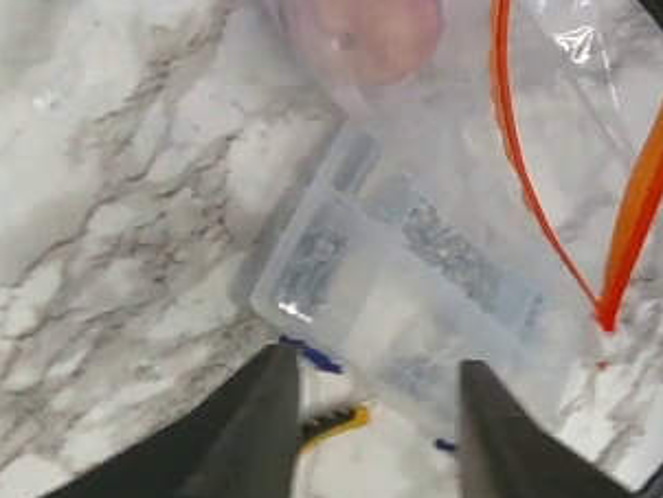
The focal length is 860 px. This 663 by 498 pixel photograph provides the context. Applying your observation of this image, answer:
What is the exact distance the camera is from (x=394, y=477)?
0.479 metres

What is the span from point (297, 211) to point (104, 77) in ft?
0.353

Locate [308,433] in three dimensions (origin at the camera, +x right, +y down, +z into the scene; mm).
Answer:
(-11, 93, 435)

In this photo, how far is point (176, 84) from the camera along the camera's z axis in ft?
1.341

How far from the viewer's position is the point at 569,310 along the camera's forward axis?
0.521m

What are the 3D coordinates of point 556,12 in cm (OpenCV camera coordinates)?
(14.8, -15.6, 55.7)

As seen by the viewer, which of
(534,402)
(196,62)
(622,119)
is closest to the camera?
(196,62)

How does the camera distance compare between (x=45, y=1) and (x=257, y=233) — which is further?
(x=257, y=233)

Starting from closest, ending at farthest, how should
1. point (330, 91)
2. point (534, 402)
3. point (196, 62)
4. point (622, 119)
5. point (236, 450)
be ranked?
point (236, 450), point (196, 62), point (330, 91), point (534, 402), point (622, 119)

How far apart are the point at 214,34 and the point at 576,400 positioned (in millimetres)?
335

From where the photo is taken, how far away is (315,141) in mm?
451

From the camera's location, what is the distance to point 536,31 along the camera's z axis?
0.546m

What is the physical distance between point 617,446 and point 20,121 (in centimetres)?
44.4

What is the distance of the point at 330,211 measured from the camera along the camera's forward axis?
1.417 ft

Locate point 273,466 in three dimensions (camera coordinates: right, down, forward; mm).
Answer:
(-8, 32, 127)

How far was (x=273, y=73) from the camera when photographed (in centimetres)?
43.8

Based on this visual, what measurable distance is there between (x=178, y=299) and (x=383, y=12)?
163mm

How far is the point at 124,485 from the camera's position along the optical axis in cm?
8.7

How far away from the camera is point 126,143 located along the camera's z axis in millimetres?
395

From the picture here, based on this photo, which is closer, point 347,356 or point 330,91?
point 347,356

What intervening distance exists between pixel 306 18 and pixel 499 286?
182 mm

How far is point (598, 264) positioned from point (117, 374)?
33.9 centimetres
